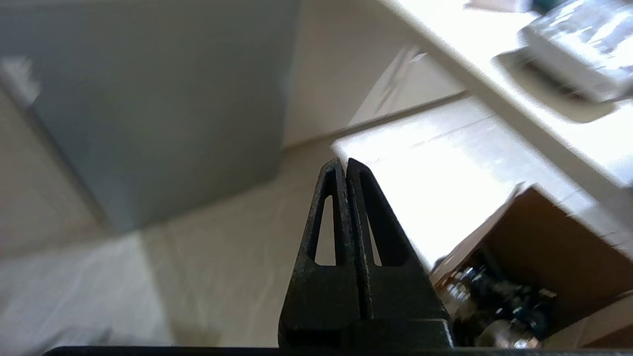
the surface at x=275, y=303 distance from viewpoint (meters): 0.998
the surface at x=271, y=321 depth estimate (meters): 0.966
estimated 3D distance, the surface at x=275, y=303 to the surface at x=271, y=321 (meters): 0.055
